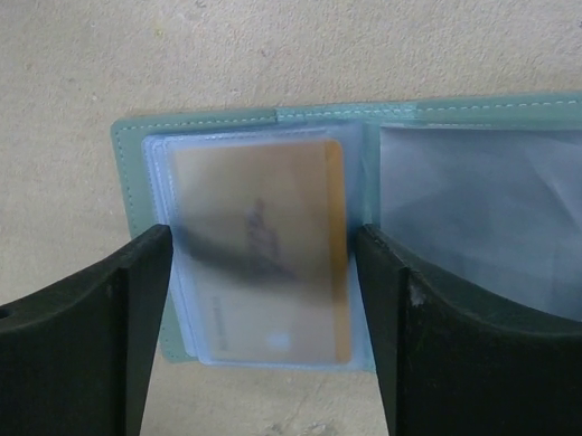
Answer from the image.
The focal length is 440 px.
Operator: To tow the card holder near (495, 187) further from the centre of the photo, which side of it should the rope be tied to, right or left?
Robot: right
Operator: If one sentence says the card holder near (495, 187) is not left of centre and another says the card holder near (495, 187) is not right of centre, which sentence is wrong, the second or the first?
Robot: the second
